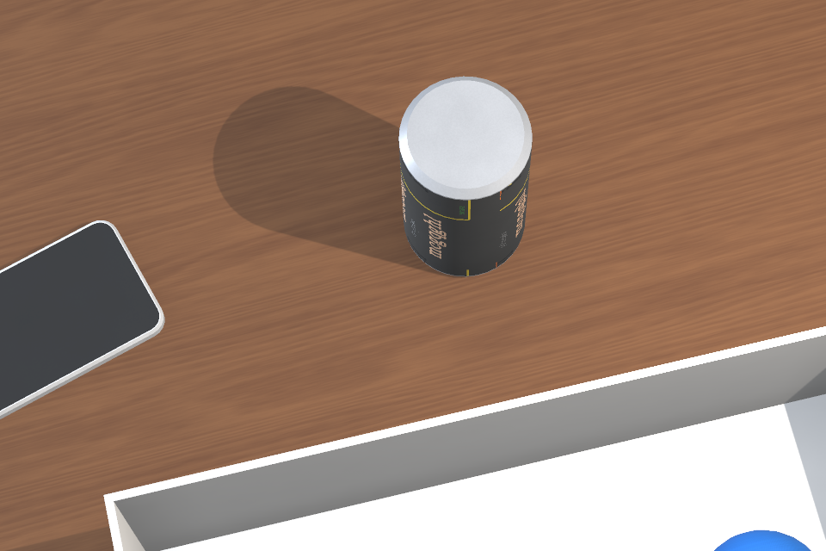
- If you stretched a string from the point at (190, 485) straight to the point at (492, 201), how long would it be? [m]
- 0.204 metres
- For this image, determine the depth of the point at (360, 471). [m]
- 1.055 metres
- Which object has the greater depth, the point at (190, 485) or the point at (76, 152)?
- the point at (76, 152)
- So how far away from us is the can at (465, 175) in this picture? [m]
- 1.049 metres
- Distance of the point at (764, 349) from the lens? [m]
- 1.019 metres
